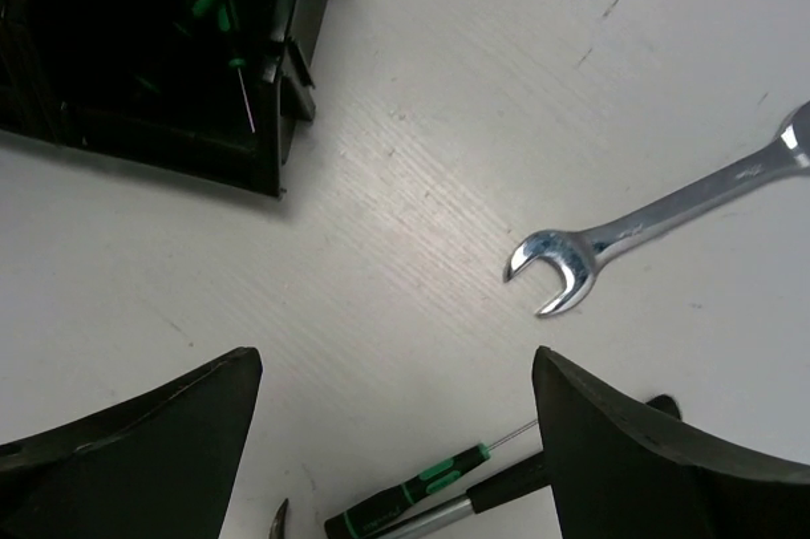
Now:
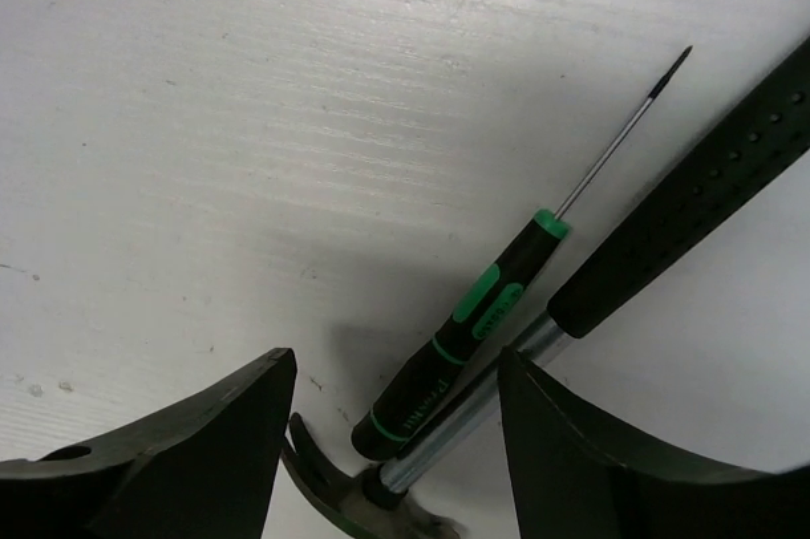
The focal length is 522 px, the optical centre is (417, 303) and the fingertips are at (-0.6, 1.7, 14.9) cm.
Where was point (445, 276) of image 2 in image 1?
[421, 453]
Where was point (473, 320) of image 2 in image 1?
[429, 481]
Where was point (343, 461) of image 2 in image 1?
out of view
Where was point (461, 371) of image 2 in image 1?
[410, 507]
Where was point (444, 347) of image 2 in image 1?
[408, 489]
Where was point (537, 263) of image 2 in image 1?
[471, 466]
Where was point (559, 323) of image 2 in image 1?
[472, 501]
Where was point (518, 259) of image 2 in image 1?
[464, 461]
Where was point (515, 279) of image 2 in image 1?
[459, 469]
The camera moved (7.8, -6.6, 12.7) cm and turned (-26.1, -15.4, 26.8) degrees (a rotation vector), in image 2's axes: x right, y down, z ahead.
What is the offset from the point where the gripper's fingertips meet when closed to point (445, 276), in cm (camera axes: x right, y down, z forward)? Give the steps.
Same point in image 1: (421, 453)
Lens distortion: small
Without the rotation = (421, 453) rotated by (26.1, 15.4, -26.8) degrees = (575, 166)
Shift in x = 575 − 445 = 130 px
Pixels from centre = 575 − 417 = 158 px
Depth = (focal length × move right − pixels from centre × move ahead) ÷ shift = (522 × 7.8 − 158 × 12.7) ÷ 130 = (4071.6 − 2006.6) ÷ 130 = 2065 ÷ 130 = 15.9 cm
Right of the camera = (x − centre x) × depth ÷ focal length = (445 − 417) × 15.9 ÷ 522 = 0.9 cm
Down from the camera = (y − centre y) × depth ÷ focal length = (276 − 303) × 15.9 ÷ 522 = -0.8 cm
Offset = (right, down, depth) − fingertips = (0.9, -0.8, 15.9) − (-0.6, 1.7, 14.9) = (1.5, -2.5, 1.0) cm
Between the fingers? no
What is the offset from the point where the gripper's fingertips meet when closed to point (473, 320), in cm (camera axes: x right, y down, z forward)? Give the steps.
Same point in image 1: (429, 481)
Lens distortion: small
Without the rotation = (429, 481) rotated by (26.1, 15.4, -26.8) degrees = (593, 188)
Shift in y = 188 − 320 = -132 px
Pixels from centre = 188 − 303 = -115 px
Depth = (focal length × move down − pixels from centre × move ahead) ÷ shift = (522 × (-6.6) − (-115) × 12.7) ÷ (-132) = (-3445.2 − (-1460.5)) ÷ (-132) = -1984.7 ÷ (-132) = 15.0 cm
Right of the camera = (x − centre x) × depth ÷ focal length = (473 − 417) × 15.0 ÷ 522 = 1.6 cm
Down from the camera = (y − centre y) × depth ÷ focal length = (320 − 303) × 15.0 ÷ 522 = 0.5 cm
Offset = (right, down, depth) − fingertips = (1.6, 0.5, 15.0) − (-0.6, 1.7, 14.9) = (2.2, -1.2, 0.1) cm
Between the fingers? maybe
